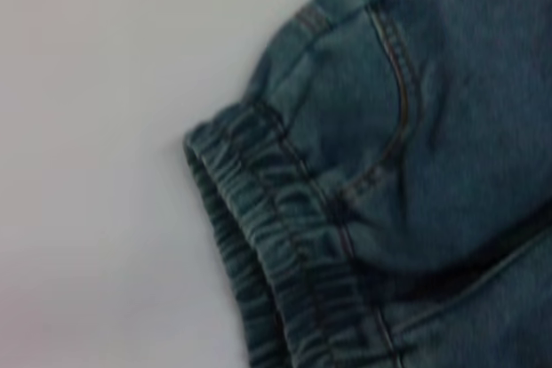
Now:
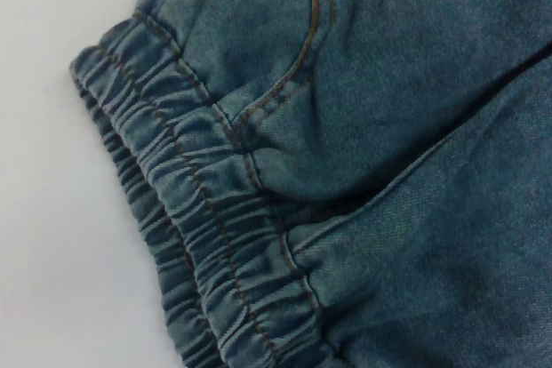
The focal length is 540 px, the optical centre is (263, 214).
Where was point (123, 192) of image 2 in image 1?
[217, 251]
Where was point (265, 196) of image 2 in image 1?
[353, 264]
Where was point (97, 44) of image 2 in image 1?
[211, 120]
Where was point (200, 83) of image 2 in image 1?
[300, 161]
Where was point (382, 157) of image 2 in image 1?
[464, 241]
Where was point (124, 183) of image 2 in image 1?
[219, 243]
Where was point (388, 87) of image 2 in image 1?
[470, 180]
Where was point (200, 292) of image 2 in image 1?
[290, 350]
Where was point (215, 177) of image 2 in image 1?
[311, 244]
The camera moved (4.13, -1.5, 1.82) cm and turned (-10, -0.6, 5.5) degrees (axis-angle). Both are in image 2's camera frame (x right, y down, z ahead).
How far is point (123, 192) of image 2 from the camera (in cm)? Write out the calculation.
Same point in image 1: (217, 251)
Lens distortion: small
Without the rotation = (217, 251) rotated by (10, 0.6, -5.5) degrees = (222, 161)
Disparity in x = 222 - 123 = 99 px
Pixels from centre = 222 - 263 = -41 px
Depth = (focal length * move right - pixels from centre * move ahead) / disparity = (540 * 4.13 - (-41) * 1.82) / 99 = (2230.2 - (-74.62)) / 99 = 2304.82 / 99 = 23.3 cm
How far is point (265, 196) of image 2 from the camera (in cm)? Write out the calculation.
Same point in image 1: (353, 264)
Lens distortion: small
Without the rotation = (353, 264) rotated by (10, 0.6, -5.5) degrees = (359, 160)
Disparity in x = 359 - 265 = 94 px
Pixels from centre = 359 - 263 = 96 px
Depth = (focal length * move right - pixels from centre * move ahead) / disparity = (540 * 4.13 - 96 * 1.82) / 94 = (2230.2 - 174.72) / 94 = 2055.48 / 94 = 21.9 cm
